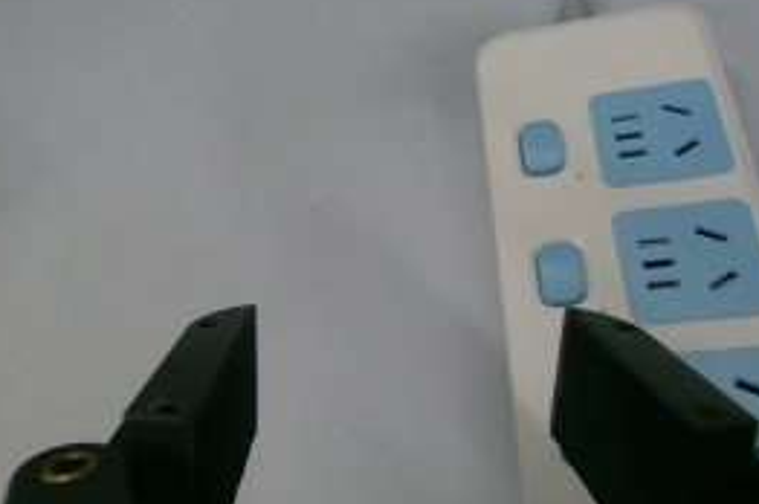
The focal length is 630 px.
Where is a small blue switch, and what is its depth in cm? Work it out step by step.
Position in the image: (560, 256)
Opposite edges: (537, 278), (583, 270)
Span in the image = √((583 - 537)² + (278 - 270)²) = 47 px
Actual span ≈ 1.2 cm
Distance = focal length · actual span / span in the image = 630 · 1.2 / 47 = 16.1 cm
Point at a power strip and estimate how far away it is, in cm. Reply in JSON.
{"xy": [632, 218], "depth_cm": 17.0}
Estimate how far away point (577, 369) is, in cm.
9.7
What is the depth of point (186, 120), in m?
0.270
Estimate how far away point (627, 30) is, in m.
0.196
